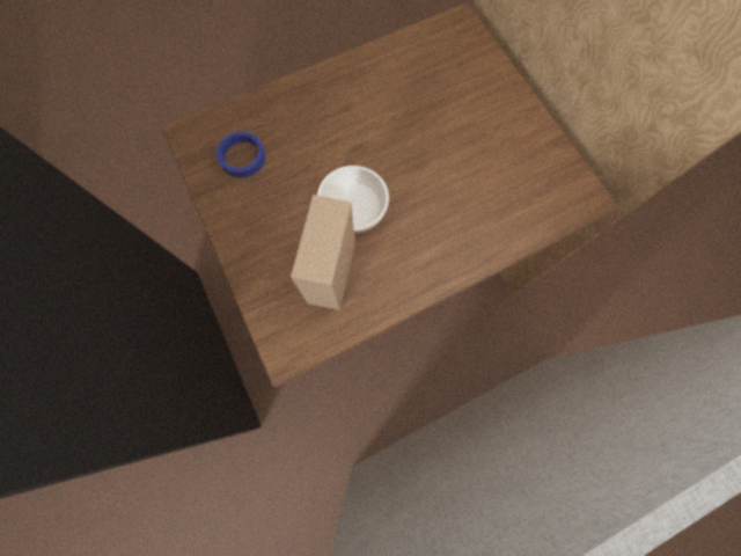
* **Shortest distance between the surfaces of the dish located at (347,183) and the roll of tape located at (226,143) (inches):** 6
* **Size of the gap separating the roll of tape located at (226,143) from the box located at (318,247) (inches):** 8
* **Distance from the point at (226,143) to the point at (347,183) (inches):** 10
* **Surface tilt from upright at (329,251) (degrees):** 90
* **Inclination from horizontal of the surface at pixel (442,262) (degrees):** 0
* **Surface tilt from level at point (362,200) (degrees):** 0
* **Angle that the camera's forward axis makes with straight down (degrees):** 16
